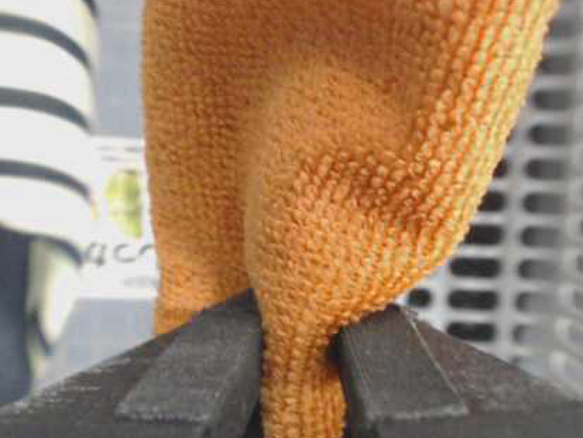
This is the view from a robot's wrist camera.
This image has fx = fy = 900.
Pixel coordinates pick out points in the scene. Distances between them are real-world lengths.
I'm wondering how far pixel 539,266 is from pixel 541,286. Answer: 0.8 cm
the depth at pixel 544,156? Answer: 36.1 cm
From the viewpoint of this shot, is pixel 10,201 under 10 cm away? True or false? Answer: False
